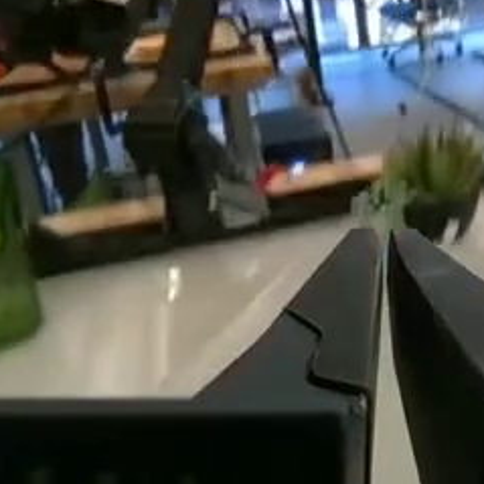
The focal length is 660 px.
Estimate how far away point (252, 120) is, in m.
1.792
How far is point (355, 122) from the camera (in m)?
3.819
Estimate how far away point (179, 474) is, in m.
0.035
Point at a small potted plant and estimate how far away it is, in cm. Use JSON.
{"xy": [438, 163], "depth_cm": 60.4}
